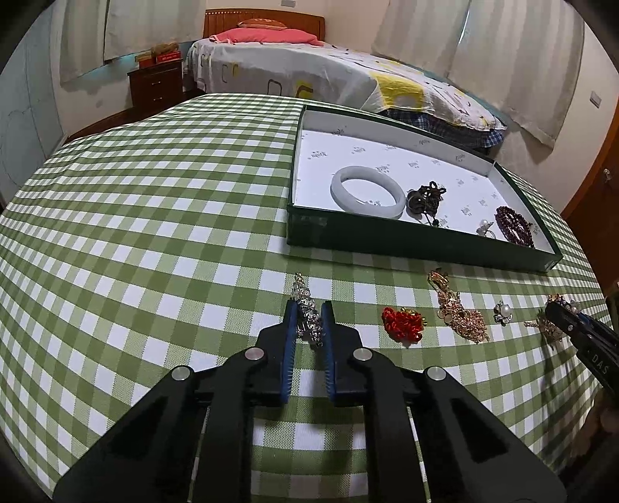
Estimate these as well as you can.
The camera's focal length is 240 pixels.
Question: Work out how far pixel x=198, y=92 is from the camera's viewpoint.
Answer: 161.0cm

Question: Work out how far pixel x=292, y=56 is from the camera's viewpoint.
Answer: 57.4cm

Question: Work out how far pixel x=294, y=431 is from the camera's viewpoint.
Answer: 8.8cm

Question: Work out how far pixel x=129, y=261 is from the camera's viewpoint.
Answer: 13.1cm

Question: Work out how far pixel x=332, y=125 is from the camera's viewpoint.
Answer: 28.3cm

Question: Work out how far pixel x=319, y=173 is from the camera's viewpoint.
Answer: 22.1cm

